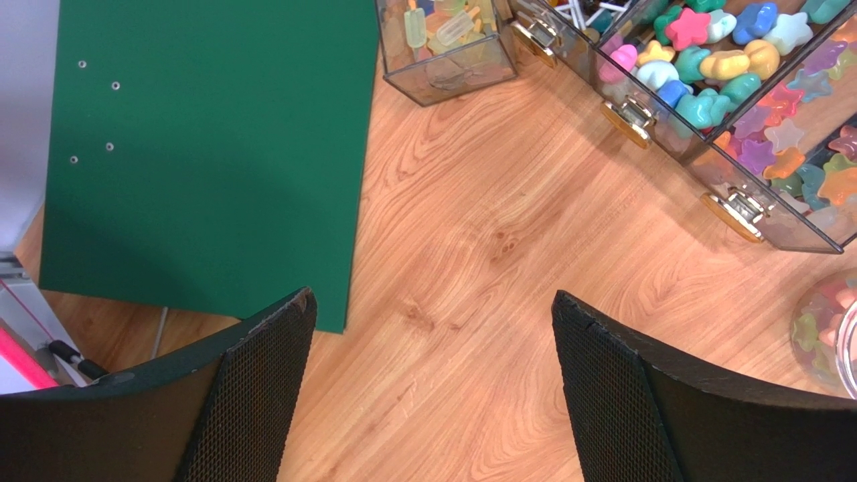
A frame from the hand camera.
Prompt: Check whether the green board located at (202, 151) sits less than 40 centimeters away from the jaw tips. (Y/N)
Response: Y

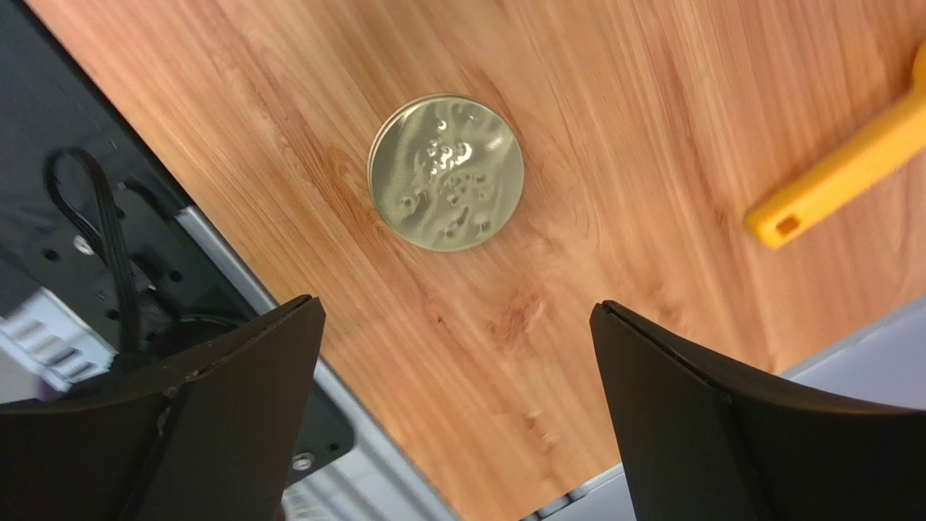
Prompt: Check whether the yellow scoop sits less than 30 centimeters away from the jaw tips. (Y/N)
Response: Y

